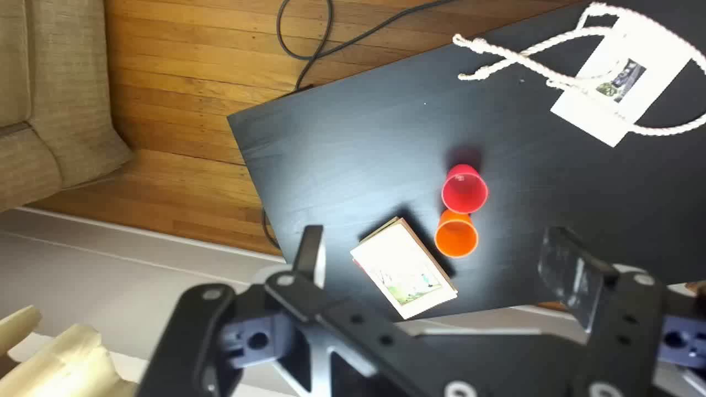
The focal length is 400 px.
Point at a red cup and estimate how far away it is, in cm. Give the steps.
Pixel: (464, 189)
Edges: (445, 181), (486, 198)
Apparent span = sqrt((486 - 445)**2 + (198 - 181)**2) = 44 px
Physical span ~ 8.5 cm
Distance from the camera = focal length * physical span / apparent span = 400 * 8.5 / 44 = 77.3 cm
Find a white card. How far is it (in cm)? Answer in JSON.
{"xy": [659, 75], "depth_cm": 63.9}
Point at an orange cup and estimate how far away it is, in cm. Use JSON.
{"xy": [456, 237], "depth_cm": 76.9}
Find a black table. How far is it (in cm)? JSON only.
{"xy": [331, 165], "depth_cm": 81.7}
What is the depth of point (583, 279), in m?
0.131
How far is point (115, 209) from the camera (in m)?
1.639
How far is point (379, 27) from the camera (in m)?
1.217
